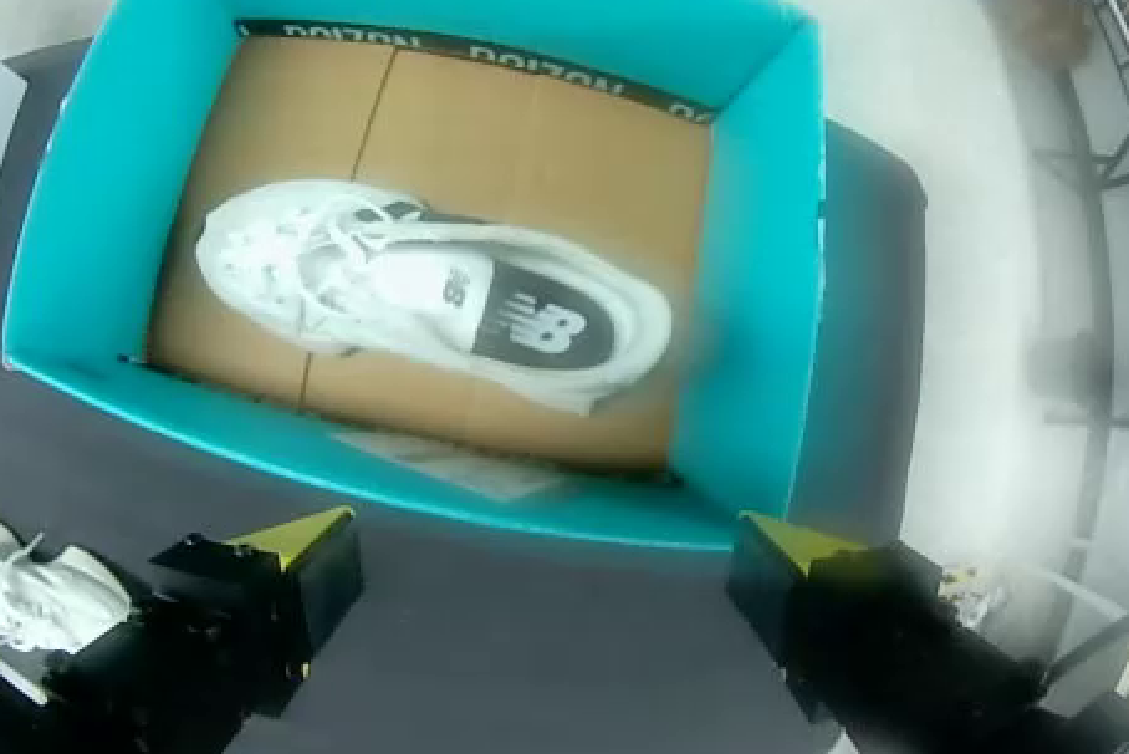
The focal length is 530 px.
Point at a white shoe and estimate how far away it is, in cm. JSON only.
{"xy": [339, 267], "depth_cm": 25.6}
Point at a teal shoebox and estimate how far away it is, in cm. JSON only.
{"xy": [578, 1], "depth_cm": 27.2}
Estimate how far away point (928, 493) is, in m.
0.396
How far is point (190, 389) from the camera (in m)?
0.279
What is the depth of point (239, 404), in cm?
28.4
